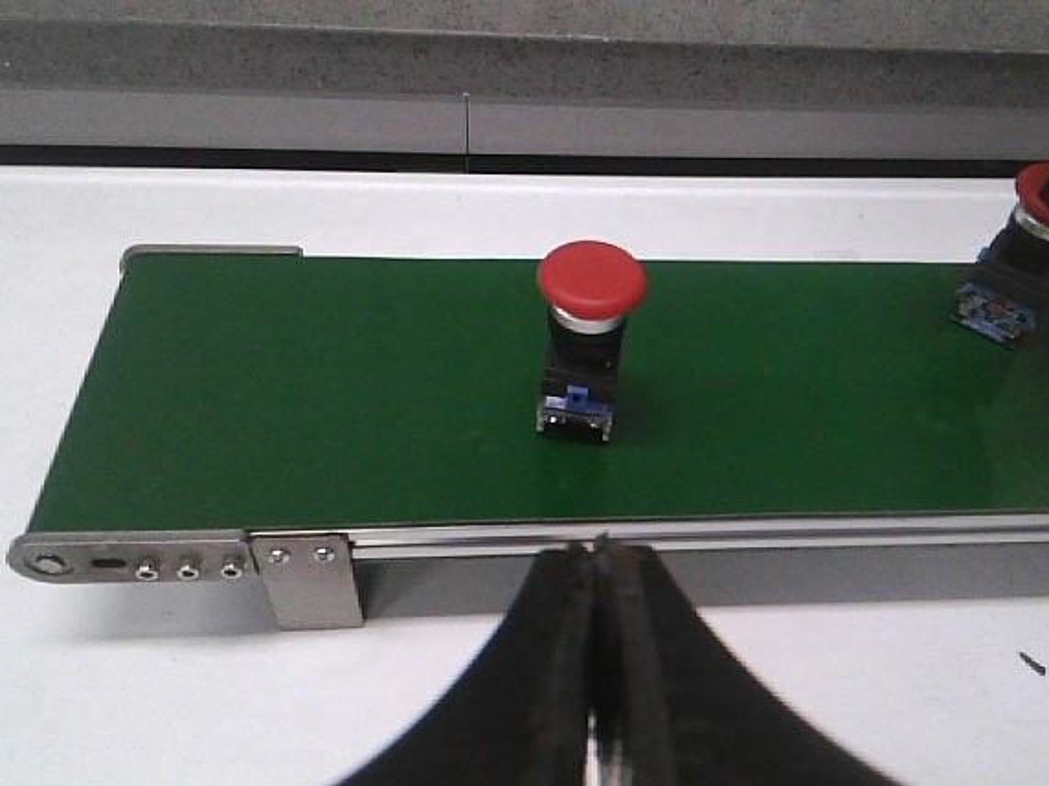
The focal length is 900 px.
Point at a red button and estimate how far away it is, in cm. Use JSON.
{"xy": [594, 280], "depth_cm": 30.9}
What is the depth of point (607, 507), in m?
0.337
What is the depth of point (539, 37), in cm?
51.4
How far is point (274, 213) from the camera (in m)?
0.539
